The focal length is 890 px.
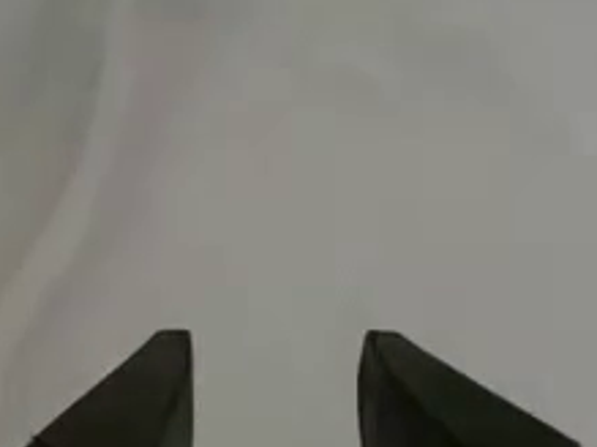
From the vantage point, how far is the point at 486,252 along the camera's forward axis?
20.0cm

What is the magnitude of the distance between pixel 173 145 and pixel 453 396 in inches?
4.81

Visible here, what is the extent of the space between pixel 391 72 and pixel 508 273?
0.169 ft

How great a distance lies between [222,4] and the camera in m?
0.204

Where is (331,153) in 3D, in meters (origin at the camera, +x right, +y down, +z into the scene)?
(0.006, -0.015, 0.200)

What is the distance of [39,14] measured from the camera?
0.196 m

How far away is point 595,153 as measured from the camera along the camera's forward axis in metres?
0.207

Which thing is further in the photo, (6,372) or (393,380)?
(6,372)

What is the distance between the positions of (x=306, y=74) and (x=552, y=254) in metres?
0.067

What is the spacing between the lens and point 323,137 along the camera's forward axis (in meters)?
0.201

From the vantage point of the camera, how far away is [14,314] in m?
0.184

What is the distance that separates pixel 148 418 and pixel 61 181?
12.2 centimetres

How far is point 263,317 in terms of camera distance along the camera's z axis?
191 millimetres

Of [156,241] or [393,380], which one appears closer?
[393,380]

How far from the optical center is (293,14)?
206 millimetres

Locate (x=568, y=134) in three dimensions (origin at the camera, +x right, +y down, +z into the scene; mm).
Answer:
(59, -20, 207)

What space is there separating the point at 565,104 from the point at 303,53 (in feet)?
0.196

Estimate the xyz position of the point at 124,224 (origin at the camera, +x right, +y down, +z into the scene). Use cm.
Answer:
(-3.9, 0.0, 19.2)

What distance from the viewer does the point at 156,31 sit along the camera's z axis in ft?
0.660

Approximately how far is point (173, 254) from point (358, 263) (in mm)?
40
